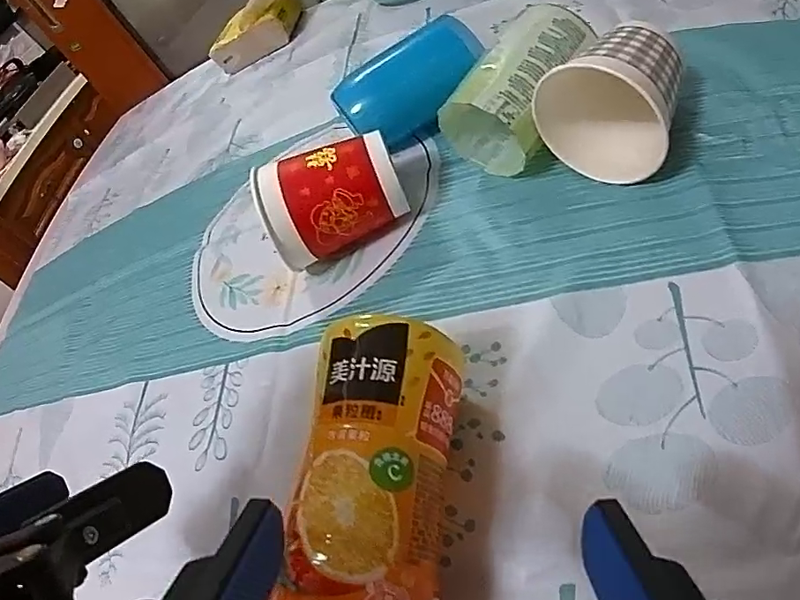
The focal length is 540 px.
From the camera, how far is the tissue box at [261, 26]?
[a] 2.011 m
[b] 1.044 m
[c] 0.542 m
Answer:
c
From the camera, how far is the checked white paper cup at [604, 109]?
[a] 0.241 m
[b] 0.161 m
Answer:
a
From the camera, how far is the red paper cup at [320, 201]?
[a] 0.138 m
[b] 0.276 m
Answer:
b
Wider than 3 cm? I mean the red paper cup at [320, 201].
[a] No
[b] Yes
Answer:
b
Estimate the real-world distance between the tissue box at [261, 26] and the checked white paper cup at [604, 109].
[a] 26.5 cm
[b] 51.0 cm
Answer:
b
